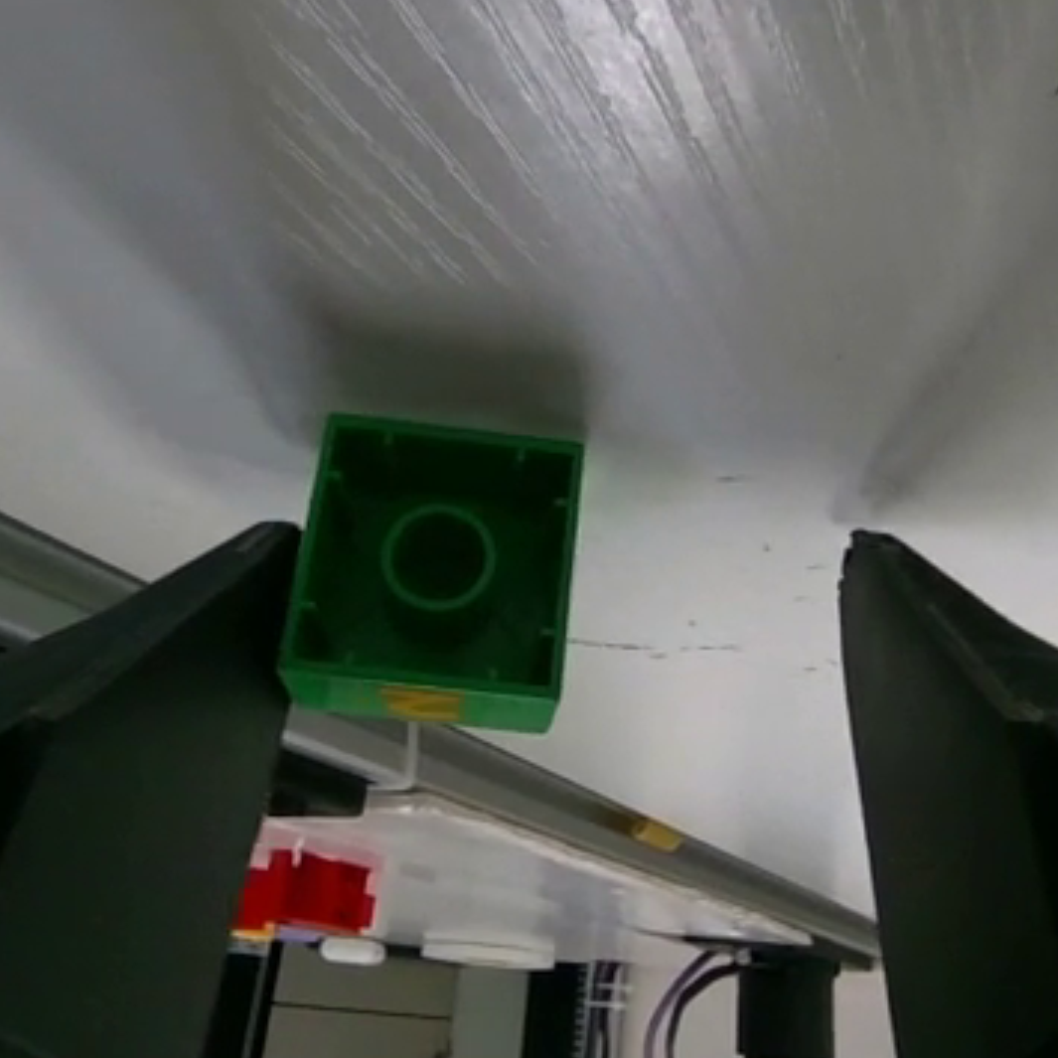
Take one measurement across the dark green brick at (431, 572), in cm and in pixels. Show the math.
Physical size ≈ 3.0 cm
Endpoints: (299, 559), (568, 586)
Size in the image = √((568 − 299)² + (586 − 559)²) = 270 px
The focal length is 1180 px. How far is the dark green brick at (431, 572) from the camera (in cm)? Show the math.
Distance = focal length × physical size ÷ size in the image = 1180 × 3.0 ÷ 270 = 13.1 cm
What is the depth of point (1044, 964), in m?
0.067
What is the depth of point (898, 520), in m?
0.155
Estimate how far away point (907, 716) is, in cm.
10.4
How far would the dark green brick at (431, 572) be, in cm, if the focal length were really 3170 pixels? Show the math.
Distance = focal length × physical size ÷ size in the image = 3170 × 3.0 ÷ 270 = 35.2 cm
